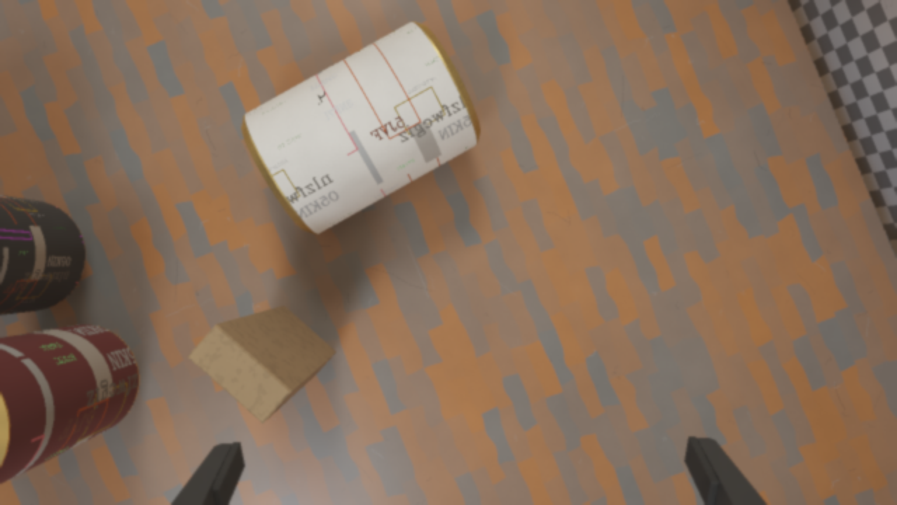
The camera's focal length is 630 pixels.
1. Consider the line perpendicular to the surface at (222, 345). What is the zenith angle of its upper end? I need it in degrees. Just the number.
0
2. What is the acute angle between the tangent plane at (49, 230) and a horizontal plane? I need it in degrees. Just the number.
90
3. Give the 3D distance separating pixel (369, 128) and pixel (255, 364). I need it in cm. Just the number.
12
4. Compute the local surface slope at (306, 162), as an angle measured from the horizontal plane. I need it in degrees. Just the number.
13
